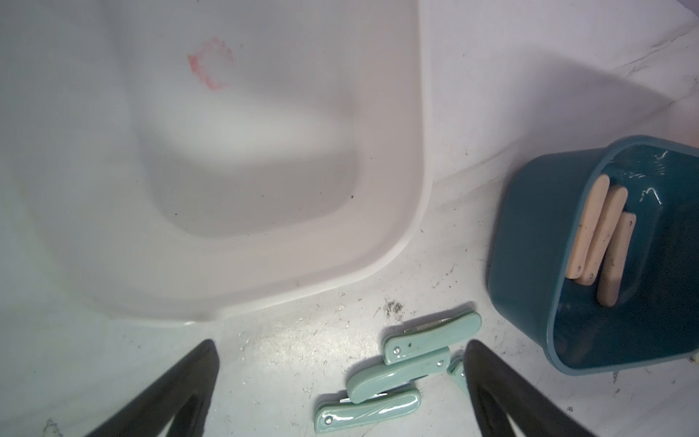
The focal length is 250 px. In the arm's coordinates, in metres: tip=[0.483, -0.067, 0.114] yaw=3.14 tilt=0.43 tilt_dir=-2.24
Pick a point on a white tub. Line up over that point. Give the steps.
White tub: at (214, 172)
Going straight down, the gripper lands at: (310, 271)
Offset right in the image ≈ -0.058 m
Offset up in the image ≈ 0.067 m
Image right, in the arm's axes = (cos(yaw), sin(yaw)) = (cos(3.14), sin(3.14)) = (-1.000, 0.002)
Image up, in the arm's axes = (-sin(yaw), cos(yaw)) = (-0.002, -1.000)
Move = offset right · image right + offset up · image up = -0.058 · (-1.000, 0.002) + 0.067 · (-0.002, -1.000) = (0.058, -0.067) m
Target = tip + move = (0.483, -0.067) + (0.058, -0.067) = (0.541, -0.134) m
Length of the move = √(0.058² + (-0.067)²) = 0.089 m
Already lined up (within 0.02 m)? 0.089 ≥ 0.02, so no
